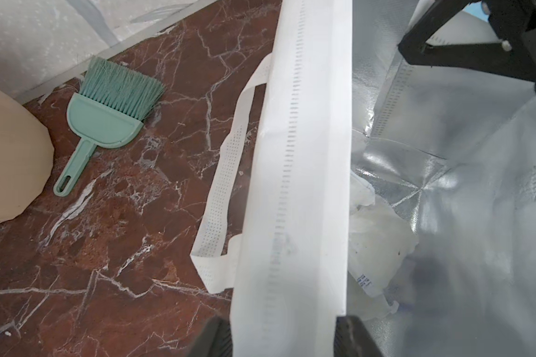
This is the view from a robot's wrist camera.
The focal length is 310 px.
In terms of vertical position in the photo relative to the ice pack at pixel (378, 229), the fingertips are further down.
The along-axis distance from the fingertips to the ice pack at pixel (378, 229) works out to 8.0 inches.
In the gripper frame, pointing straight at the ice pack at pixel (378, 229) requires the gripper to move down.
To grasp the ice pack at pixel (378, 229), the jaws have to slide right.
